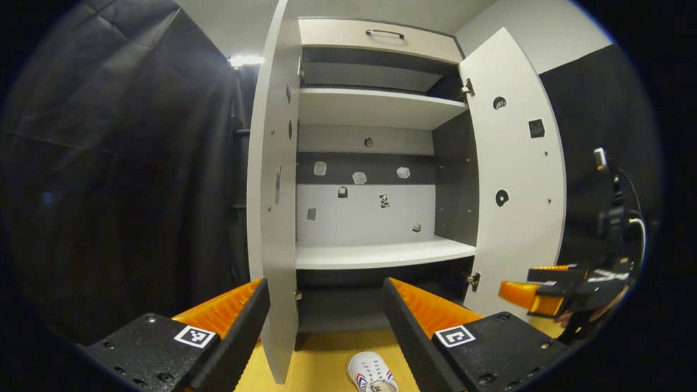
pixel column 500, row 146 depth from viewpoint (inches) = 16
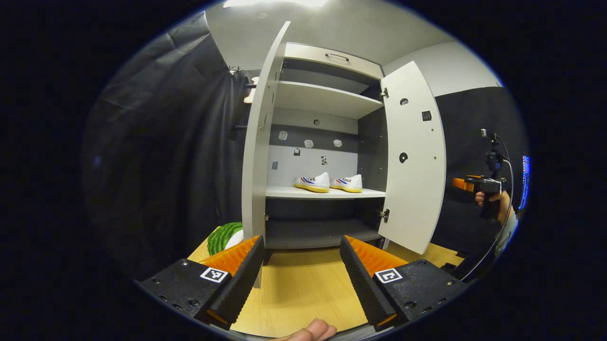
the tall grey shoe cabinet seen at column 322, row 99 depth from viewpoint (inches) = 24
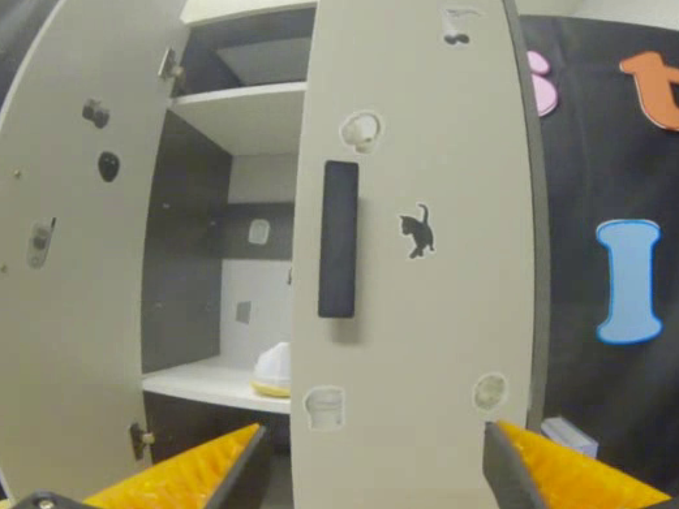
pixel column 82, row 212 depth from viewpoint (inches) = 16
